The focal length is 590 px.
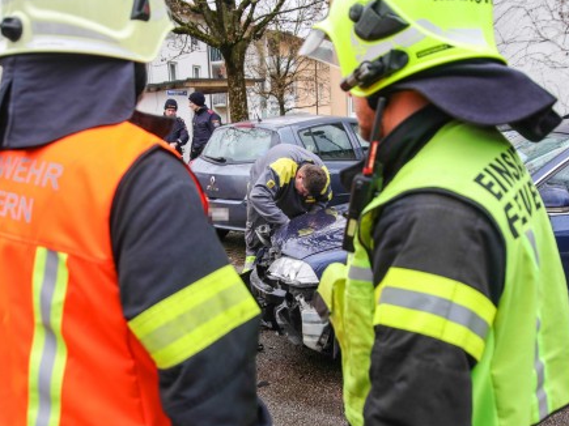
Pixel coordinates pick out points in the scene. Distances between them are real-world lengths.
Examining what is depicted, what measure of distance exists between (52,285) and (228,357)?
0.38 meters

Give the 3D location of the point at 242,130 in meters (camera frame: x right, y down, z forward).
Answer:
(-0.58, -1.14, 8.27)

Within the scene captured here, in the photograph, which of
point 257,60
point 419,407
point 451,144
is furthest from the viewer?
point 257,60

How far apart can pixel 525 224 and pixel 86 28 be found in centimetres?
100

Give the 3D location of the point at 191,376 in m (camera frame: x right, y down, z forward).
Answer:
(-0.18, 0.32, 1.16)

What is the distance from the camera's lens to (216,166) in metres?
8.04

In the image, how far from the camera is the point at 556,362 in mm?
1368

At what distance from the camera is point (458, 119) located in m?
1.19

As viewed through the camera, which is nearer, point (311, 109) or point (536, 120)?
point (536, 120)

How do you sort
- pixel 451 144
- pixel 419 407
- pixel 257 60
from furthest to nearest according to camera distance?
pixel 257 60 > pixel 451 144 > pixel 419 407

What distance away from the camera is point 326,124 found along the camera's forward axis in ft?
27.7

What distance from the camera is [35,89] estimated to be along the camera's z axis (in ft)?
4.15

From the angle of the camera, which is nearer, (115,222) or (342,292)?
(115,222)

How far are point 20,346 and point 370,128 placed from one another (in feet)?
3.02

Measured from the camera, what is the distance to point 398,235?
3.61 feet

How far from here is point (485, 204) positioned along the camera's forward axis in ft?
3.63

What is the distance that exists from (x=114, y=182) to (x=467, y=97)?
2.36 ft

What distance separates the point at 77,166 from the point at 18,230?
0.64 ft

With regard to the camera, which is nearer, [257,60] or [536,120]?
[536,120]

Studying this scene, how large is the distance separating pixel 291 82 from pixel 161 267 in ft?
97.1

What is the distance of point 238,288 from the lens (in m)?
1.27

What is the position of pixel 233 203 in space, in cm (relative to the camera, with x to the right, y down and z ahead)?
(-65, -12, 759)

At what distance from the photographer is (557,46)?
9722mm
